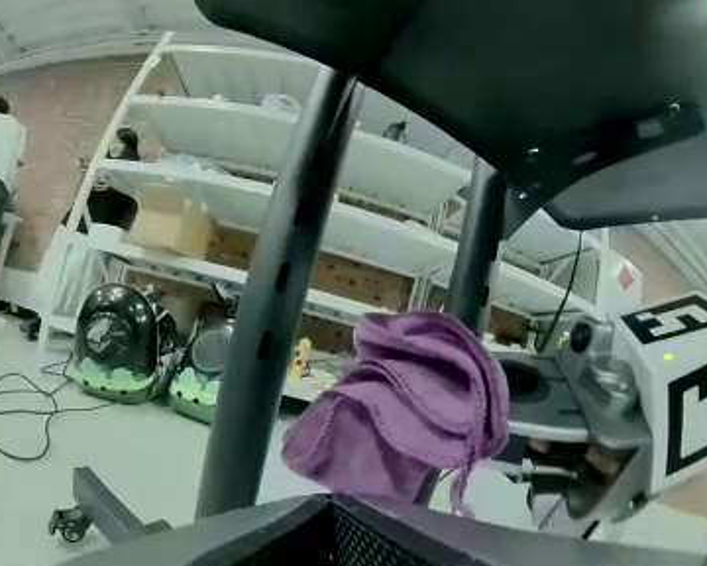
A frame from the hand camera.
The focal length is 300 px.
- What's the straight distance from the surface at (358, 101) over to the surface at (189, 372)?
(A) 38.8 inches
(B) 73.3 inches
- A
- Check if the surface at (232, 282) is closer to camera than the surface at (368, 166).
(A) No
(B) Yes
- B
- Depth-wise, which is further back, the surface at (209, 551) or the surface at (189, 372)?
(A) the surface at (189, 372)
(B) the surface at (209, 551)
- A
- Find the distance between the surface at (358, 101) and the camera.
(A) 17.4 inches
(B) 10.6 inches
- B
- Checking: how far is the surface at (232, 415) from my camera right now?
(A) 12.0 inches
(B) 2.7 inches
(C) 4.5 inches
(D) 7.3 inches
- D
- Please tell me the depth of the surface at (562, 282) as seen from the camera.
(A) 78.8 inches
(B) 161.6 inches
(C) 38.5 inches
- A
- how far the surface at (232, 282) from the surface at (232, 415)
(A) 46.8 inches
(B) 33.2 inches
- A
